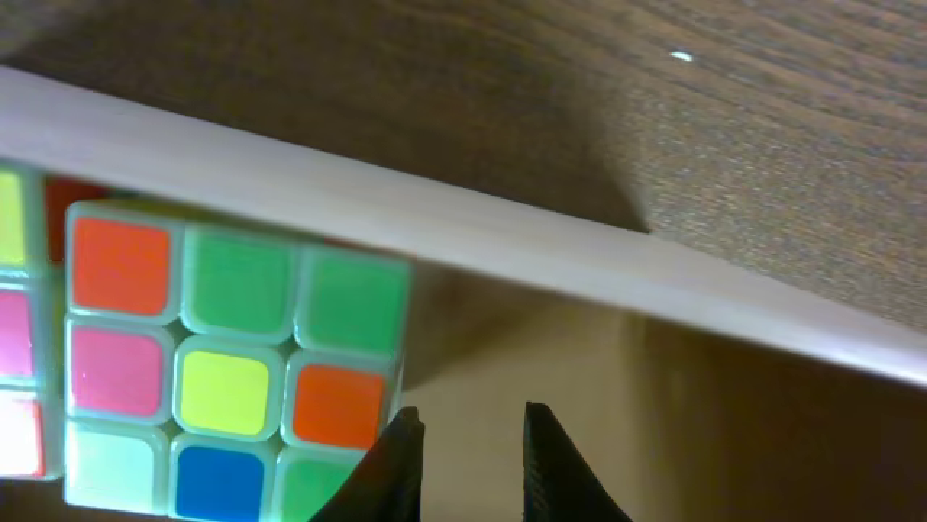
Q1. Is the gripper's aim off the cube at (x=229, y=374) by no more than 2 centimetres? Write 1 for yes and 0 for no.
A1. 0

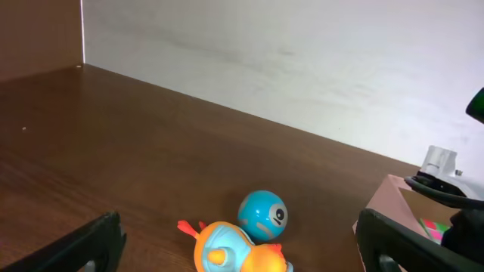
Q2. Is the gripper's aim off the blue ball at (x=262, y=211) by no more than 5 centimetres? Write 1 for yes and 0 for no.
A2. 0

